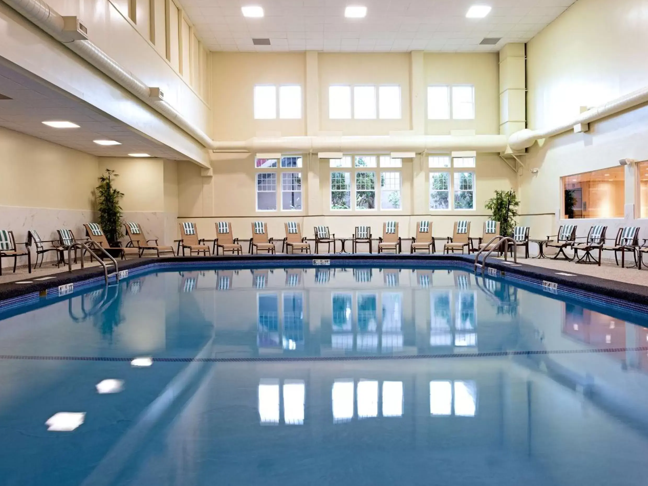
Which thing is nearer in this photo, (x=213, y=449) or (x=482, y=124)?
(x=213, y=449)

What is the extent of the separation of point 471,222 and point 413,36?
18.8 feet

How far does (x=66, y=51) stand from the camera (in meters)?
7.02

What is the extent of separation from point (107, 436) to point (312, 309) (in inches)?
149

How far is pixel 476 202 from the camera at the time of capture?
15905 millimetres

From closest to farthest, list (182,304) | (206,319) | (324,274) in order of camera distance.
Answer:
(206,319) < (182,304) < (324,274)

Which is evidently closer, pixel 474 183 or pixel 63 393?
pixel 63 393

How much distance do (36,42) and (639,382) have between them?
7015 millimetres

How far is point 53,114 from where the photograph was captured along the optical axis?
27.8ft

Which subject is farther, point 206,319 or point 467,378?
point 206,319

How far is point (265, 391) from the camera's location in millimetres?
3113

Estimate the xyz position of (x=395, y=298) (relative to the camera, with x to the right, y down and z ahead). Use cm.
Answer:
(96, 74, 703)

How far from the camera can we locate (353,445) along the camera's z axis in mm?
2338

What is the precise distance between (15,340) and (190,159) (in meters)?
9.32

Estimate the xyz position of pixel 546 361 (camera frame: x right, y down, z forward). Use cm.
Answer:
(162, 86, 377)

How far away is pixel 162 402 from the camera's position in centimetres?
295

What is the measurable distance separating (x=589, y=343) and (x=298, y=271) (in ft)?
23.8

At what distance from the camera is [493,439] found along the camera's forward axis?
7.81 feet

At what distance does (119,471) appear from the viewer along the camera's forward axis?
2.12 m

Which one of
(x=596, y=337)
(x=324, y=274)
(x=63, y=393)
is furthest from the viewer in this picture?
(x=324, y=274)

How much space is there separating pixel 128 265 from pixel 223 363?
7.35 m

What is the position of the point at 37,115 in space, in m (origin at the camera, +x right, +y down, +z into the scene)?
(-4.65, -2.07, 8.57)

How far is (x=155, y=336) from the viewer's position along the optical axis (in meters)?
4.75
